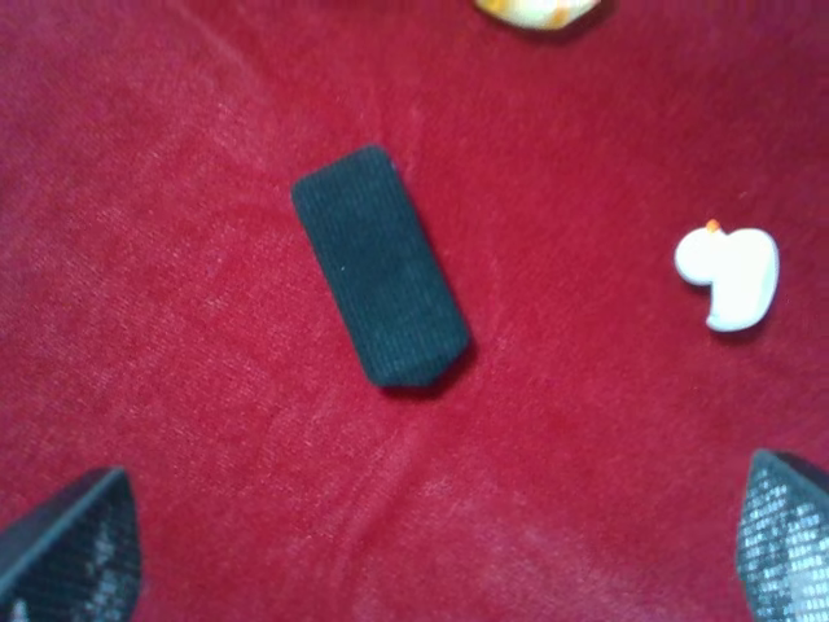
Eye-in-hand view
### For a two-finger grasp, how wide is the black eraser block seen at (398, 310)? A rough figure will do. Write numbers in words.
Five centimetres

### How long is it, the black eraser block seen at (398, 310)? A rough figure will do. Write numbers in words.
Twelve centimetres

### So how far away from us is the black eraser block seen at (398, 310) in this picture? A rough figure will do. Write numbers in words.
Thirty-nine centimetres

